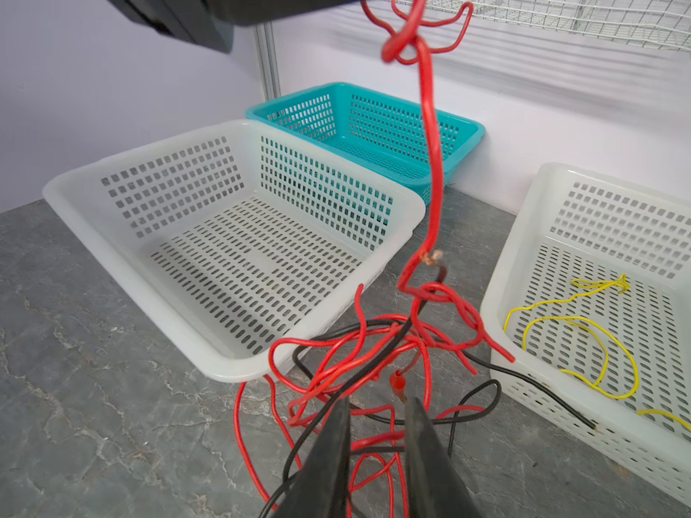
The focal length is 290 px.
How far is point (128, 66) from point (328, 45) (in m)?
0.373

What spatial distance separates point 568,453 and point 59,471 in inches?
16.48

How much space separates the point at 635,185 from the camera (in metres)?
0.350

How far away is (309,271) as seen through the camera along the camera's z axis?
388 millimetres

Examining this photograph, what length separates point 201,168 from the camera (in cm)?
44.7

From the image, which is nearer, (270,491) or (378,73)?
(270,491)

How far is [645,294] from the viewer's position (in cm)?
35.1

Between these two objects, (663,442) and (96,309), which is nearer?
(663,442)

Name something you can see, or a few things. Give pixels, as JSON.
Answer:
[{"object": "single yellow cable", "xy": [610, 352]}]

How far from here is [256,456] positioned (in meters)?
0.256

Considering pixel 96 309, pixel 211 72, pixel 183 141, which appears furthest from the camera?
pixel 211 72

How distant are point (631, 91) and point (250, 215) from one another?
0.561m

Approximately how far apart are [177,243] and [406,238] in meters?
0.321

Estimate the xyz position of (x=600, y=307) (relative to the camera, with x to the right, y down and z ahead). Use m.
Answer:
(0.326, 0.059, 0.339)

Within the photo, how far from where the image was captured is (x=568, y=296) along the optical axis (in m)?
0.351

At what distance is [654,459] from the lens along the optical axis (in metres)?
0.190

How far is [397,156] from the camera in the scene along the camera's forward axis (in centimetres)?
60.1

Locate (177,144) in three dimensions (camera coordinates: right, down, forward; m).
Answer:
(-0.225, -0.146, 0.417)
